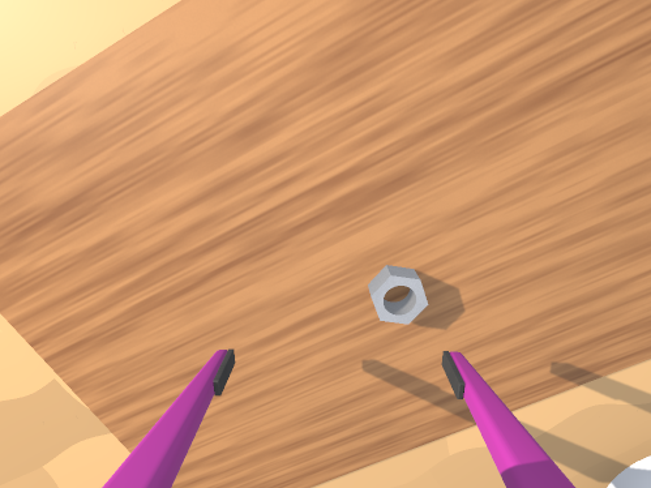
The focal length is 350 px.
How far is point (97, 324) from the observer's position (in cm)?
19.7

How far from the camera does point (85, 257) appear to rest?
0.184 metres

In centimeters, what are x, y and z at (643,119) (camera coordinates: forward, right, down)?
(16.3, 14.7, -5.7)

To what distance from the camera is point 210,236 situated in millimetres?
180

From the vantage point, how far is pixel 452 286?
0.626 ft

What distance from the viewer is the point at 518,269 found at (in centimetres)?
18.8

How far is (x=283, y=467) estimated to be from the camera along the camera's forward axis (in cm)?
23.4

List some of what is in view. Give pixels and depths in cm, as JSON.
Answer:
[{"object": "nut", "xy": [401, 307], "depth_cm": 18.7}]

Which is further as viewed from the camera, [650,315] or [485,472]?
[485,472]

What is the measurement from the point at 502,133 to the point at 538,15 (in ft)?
0.159

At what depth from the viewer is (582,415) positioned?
8.79 inches

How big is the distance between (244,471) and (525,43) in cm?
28.7

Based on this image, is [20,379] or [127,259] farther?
[20,379]

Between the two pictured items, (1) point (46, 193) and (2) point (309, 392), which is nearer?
(1) point (46, 193)

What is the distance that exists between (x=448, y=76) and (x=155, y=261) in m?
0.168

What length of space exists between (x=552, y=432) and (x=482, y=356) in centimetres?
8.0

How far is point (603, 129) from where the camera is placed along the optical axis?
0.165 meters

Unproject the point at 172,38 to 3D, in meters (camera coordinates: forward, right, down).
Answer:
(0.151, -0.065, -0.088)
